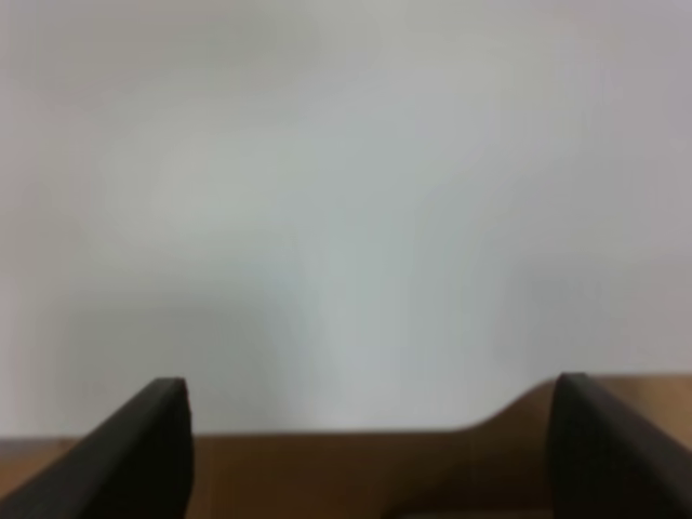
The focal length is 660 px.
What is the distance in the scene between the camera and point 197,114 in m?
0.331

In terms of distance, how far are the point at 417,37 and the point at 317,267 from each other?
12.9 cm

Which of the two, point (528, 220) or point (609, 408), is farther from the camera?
point (528, 220)

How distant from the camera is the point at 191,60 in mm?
330

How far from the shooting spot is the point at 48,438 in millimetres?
334

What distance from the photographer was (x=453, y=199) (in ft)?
1.129

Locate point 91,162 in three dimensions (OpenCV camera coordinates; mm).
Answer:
(-126, -46, 329)

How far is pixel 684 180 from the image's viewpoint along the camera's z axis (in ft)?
1.159

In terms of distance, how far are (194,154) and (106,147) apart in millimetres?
43

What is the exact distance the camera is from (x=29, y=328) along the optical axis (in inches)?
13.03

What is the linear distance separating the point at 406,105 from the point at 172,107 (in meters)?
0.118

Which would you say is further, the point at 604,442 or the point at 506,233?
the point at 506,233

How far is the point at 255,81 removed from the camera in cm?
33.3

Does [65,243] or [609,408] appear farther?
[65,243]

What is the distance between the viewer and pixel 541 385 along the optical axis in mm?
355

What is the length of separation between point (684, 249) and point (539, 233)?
80 millimetres

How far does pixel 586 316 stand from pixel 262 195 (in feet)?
0.603

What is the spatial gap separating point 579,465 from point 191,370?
262 mm

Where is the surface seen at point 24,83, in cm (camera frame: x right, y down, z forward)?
(-15.7, -8.4, 32.5)

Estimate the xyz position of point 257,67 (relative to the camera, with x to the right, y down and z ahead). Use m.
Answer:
(-0.044, -0.095, 0.333)

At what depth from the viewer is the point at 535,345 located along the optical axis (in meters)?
0.353
